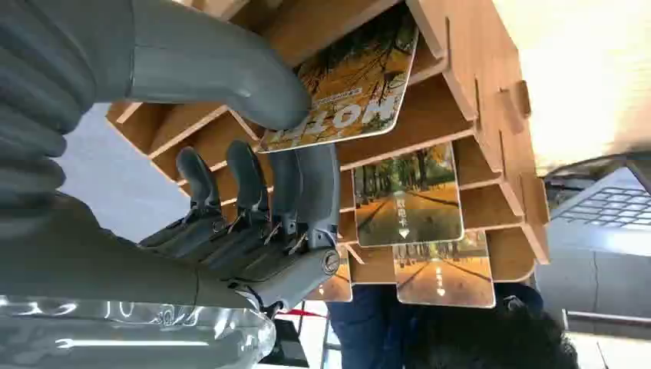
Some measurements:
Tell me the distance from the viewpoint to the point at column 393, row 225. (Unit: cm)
18.2 cm
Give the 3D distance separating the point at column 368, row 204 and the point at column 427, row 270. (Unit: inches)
2.6 in
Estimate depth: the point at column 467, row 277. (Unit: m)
0.203 m
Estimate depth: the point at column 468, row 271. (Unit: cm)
20.2 cm
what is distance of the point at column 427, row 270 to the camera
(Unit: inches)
8.5 in
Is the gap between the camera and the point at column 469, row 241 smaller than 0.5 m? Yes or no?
Yes
